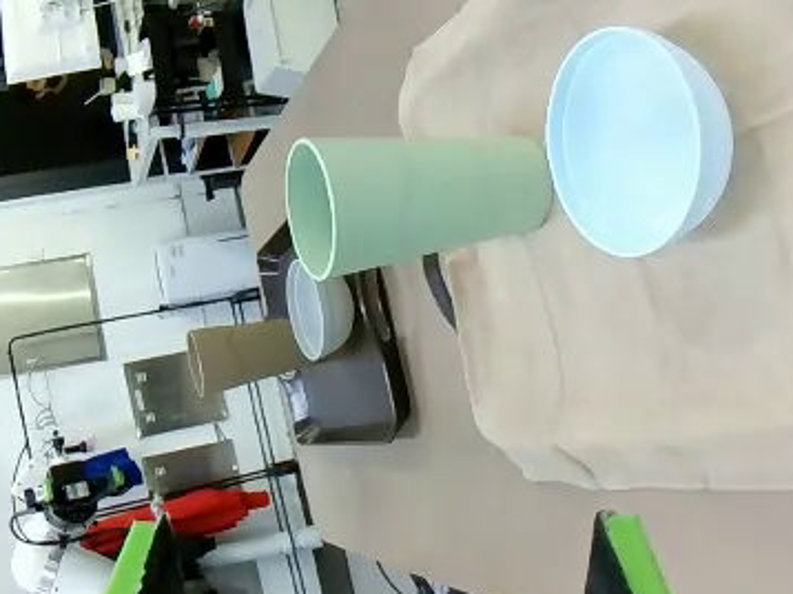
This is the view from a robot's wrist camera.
What is the longest dimension of the green cup (centimetres)?
Answer: 17.0
Could you figure out which of the green cup and the mat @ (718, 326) is farther away?
Answer: green cup
open gripper how much for the green cup (centimetres)?
Answer: 7.2
